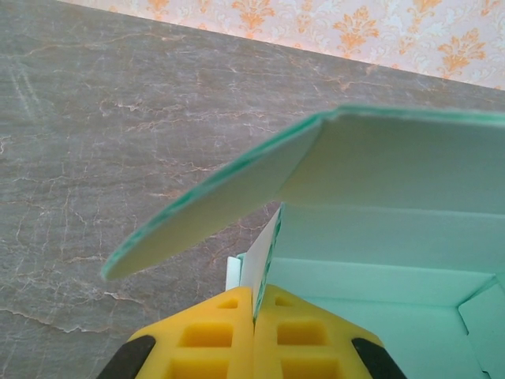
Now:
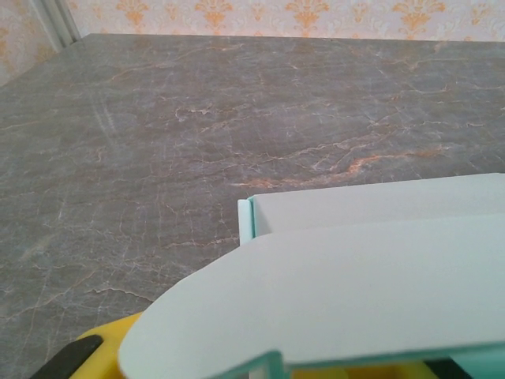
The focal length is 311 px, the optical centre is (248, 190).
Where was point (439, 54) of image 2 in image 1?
[369, 78]
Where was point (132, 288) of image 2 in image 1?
[22, 308]
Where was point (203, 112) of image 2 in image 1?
[131, 108]
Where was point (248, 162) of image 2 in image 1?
[170, 170]
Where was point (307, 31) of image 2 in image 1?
[252, 32]
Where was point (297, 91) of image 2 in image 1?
[233, 98]
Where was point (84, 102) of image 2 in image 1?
out of view
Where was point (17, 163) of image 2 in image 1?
out of view
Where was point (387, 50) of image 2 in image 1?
[325, 65]
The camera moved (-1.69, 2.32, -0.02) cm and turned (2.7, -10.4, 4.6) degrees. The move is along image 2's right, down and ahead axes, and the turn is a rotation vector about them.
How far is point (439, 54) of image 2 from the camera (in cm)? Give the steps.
Match in image 1: (369, 78)
Lens distortion: small
Without the rotation = (369, 78) rotated by (-2.7, 10.4, -4.6) degrees = (427, 73)
Disparity in y = 73 − 54 = 19 px
Pixels from centre = 73 − 190 = -117 px
Depth = (focal length × move down − pixels from centre × move ahead) / disparity = (311 × 2.32 − (-117) × (-0.02)) / 19 = (721.52 − 2.34) / 19 = 719.18 / 19 = 37.9 cm
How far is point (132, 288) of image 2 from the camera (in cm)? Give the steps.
Match in image 1: (22, 308)
Lens distortion: small
Without the rotation = (22, 308) rotated by (-2.7, 10.4, -4.6) degrees = (105, 326)
Disparity in y = 326 − 288 = 38 px
Pixels from centre = 326 − 190 = 136 px
Depth = (focal length × move down − pixels from centre × move ahead) / disparity = (311 × 2.32 − 136 × (-0.02)) / 38 = (721.52 − (-2.72)) / 38 = 724.24 / 38 = 19.1 cm
